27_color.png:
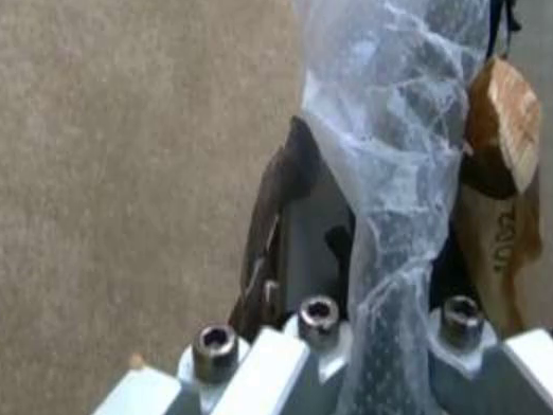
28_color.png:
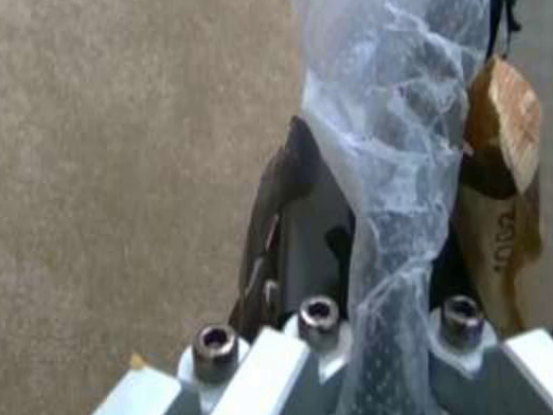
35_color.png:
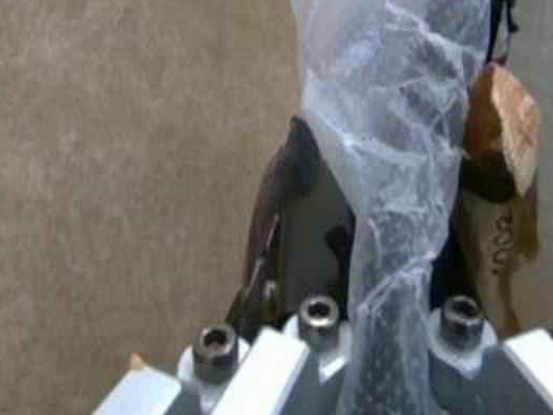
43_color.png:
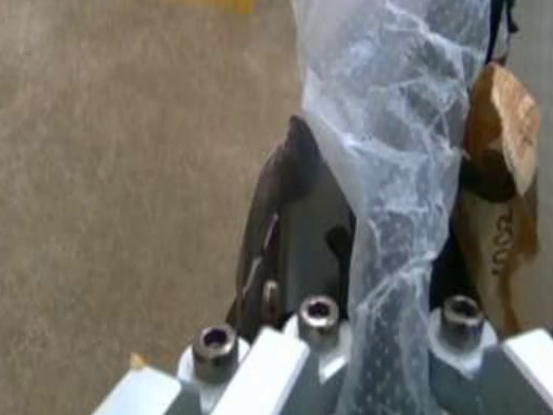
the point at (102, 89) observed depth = 64 centimeters
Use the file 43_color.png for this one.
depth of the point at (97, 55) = 67 centimeters
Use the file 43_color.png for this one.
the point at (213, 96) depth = 70 centimeters
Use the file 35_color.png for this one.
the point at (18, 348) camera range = 44 centimeters
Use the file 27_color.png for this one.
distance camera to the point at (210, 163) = 56 centimeters
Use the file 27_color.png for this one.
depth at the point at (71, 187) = 50 centimeters
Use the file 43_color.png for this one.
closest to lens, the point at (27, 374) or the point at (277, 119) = the point at (27, 374)
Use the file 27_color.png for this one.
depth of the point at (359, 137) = 12 centimeters
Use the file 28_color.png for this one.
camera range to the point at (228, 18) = 69 centimeters
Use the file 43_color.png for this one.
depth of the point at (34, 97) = 61 centimeters
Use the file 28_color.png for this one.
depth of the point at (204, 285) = 48 centimeters
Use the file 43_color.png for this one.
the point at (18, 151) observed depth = 57 centimeters
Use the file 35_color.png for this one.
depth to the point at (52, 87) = 57 centimeters
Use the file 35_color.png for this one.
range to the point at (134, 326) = 48 centimeters
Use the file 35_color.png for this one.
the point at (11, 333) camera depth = 45 centimeters
